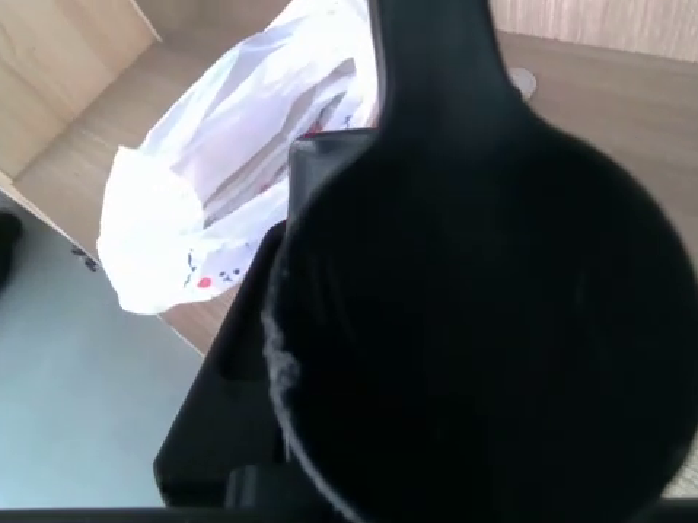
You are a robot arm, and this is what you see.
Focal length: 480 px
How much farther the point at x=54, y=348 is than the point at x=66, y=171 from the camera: 30.0 in.
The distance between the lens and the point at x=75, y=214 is 23.3 in.
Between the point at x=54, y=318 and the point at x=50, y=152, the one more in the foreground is the point at x=50, y=152.
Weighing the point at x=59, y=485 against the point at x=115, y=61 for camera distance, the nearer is the point at x=115, y=61.
